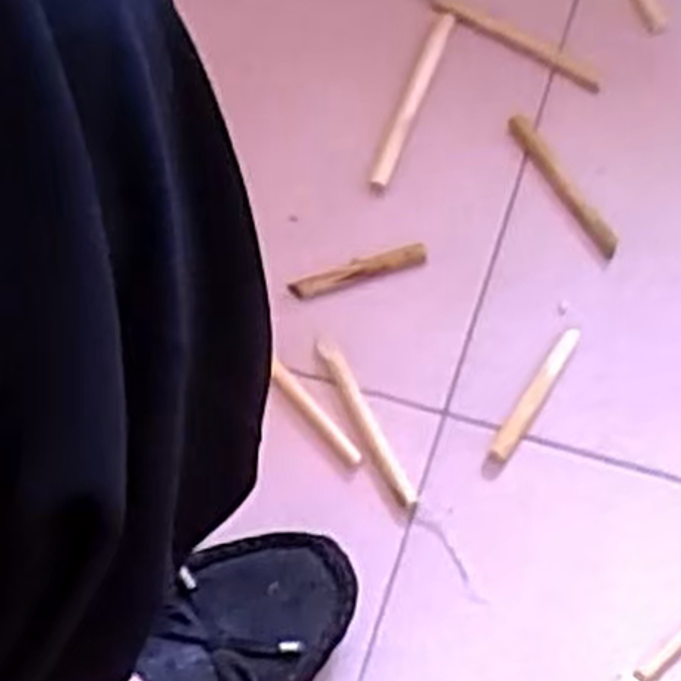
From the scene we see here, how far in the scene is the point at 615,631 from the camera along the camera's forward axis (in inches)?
21.87

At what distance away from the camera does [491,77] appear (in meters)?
0.67

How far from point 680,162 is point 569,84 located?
7.7 centimetres

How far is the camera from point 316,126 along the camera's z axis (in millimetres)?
668

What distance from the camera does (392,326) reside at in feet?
2.05

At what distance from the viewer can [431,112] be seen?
0.66m

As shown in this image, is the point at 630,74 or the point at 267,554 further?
the point at 630,74

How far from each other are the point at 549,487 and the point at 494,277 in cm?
11.6

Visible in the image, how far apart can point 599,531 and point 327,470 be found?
0.461 feet

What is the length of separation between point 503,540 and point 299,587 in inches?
4.19

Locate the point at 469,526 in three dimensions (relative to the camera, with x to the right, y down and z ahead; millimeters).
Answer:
(65, 93, 583)

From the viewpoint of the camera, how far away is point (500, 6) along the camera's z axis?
0.68 metres

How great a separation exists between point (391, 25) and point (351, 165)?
0.300 feet

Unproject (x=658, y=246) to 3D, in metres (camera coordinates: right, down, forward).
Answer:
(0.169, -0.049, 0.621)

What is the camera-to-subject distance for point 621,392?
59.7 cm

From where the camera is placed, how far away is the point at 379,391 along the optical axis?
62.0 centimetres

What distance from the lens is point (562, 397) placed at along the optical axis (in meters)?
0.60

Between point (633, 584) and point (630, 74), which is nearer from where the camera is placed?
point (633, 584)

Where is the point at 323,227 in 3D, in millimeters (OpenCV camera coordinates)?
(-9, -60, 649)

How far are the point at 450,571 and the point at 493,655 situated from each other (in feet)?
0.15
